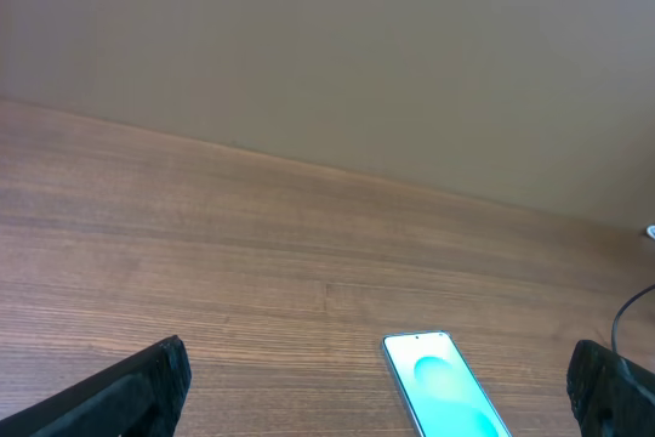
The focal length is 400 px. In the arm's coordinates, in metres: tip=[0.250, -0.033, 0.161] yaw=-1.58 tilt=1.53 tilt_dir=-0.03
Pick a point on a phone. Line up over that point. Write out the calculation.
Phone: pixel (442, 393)
Spot straight below the gripper: below the picture
Error right in the picture ≈ 0.101 m
Error up in the picture ≈ 0.137 m
Picture right, in the arm's axes = (cos(yaw), sin(yaw)) = (cos(-1.58), sin(-1.58)) = (-0.009, -1.000)
Picture up, in the arm's axes = (-sin(yaw), cos(yaw)) = (1.000, -0.009)
Move = error right × picture right + error up × picture up = 0.101 × (-0.009, -1.000) + 0.137 × (1.000, -0.009) = (0.136, -0.102) m
Goal = tip + move = (0.250, -0.033) + (0.136, -0.102) = (0.386, -0.135) m
Distance to move = √(0.136² + (-0.102)²) = 0.170 m
Lined up to begin with (within 0.02 m)? 0.170 ≥ 0.02, so no
